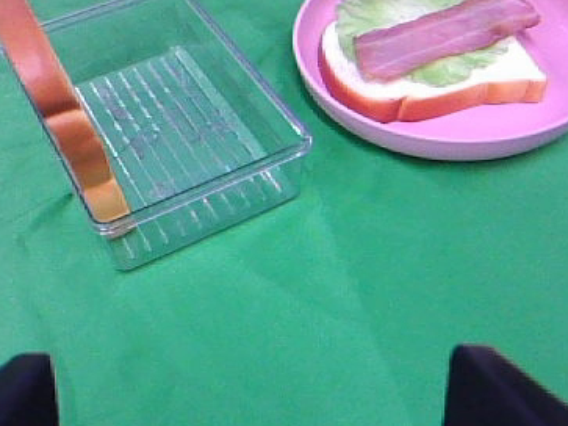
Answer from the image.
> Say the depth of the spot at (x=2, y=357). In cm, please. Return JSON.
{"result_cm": 40.4}
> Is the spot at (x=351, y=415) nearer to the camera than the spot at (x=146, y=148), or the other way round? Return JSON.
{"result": "spot at (x=351, y=415)"}
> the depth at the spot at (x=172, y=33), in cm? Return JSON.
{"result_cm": 56.1}
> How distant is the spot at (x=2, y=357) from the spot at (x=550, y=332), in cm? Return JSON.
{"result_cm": 28.7}
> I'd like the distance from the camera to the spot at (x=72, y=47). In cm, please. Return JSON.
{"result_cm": 53.4}
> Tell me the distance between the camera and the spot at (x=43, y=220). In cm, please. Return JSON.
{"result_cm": 46.4}
